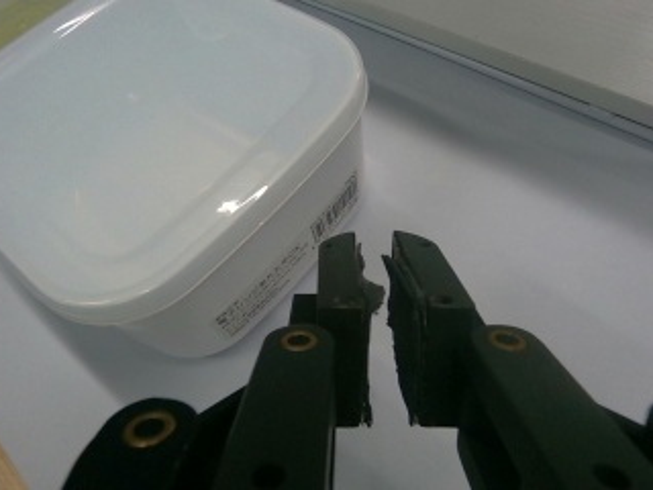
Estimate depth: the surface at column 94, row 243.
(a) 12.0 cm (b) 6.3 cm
a
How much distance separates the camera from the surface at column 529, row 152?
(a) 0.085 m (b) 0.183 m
b
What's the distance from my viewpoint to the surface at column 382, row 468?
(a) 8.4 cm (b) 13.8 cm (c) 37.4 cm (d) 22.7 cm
b
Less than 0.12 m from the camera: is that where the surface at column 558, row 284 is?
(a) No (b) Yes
a
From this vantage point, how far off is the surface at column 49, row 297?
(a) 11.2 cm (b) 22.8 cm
a
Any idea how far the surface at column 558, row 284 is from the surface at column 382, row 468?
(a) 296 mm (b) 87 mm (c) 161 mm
b
